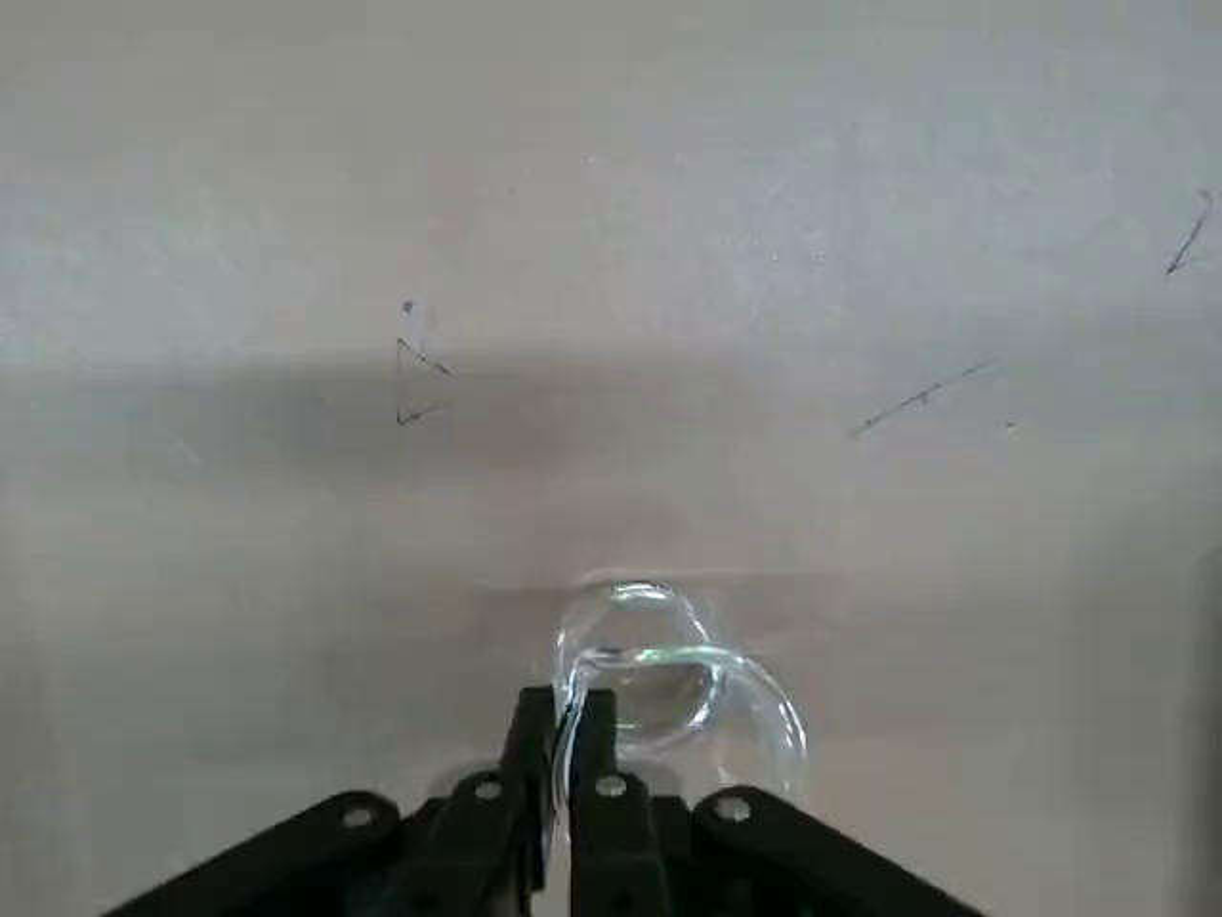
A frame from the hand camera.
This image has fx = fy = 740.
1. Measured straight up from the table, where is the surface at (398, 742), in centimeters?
about 0.0 cm
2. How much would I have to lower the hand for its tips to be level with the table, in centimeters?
about 4.6 cm
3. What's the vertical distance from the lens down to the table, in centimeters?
about 18.9 cm
